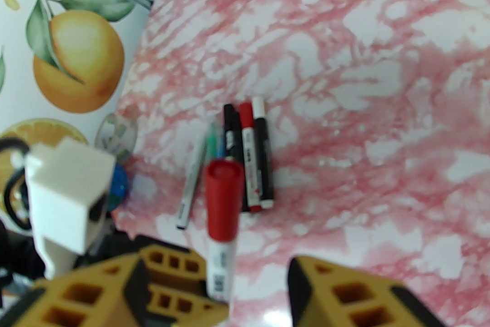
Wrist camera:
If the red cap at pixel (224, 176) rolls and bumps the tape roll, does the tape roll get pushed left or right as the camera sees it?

left

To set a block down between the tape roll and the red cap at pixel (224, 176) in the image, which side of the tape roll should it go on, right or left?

right

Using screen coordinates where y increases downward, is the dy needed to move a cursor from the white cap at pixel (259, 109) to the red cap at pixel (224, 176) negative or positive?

positive

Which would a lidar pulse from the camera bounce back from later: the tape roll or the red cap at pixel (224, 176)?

the tape roll

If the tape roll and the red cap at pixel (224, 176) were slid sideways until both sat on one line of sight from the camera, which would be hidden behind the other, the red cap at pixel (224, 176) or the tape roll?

the tape roll

